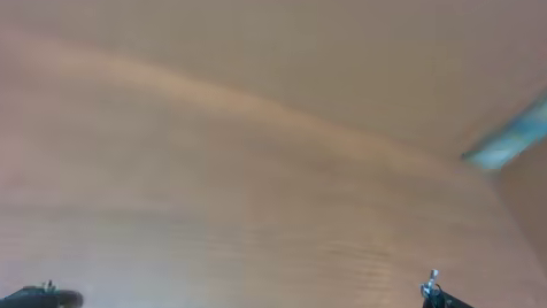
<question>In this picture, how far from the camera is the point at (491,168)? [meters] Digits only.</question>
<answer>0.763</answer>
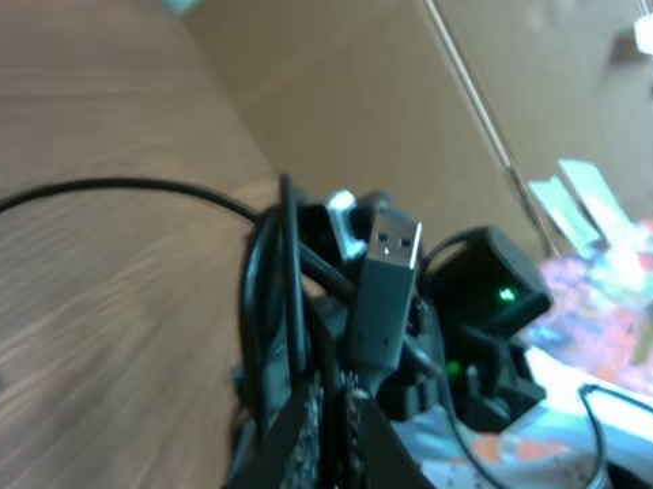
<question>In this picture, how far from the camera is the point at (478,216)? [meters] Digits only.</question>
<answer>0.913</answer>
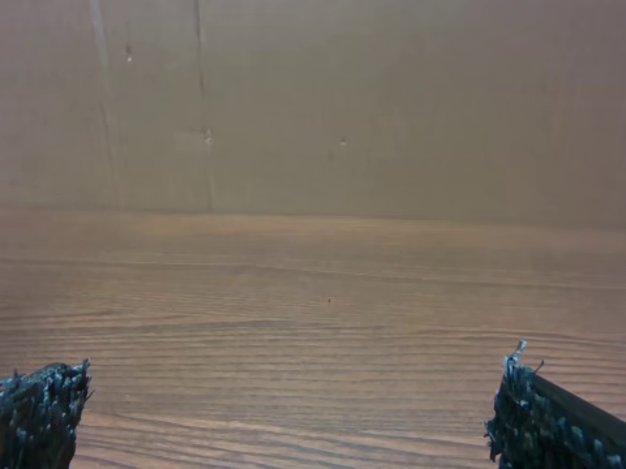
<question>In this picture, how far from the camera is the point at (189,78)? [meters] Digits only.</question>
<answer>0.554</answer>
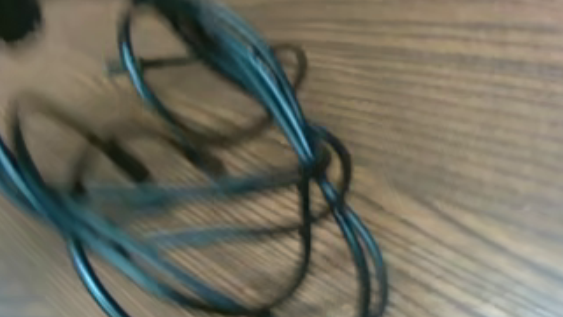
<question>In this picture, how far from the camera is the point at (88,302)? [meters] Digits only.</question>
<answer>0.335</answer>
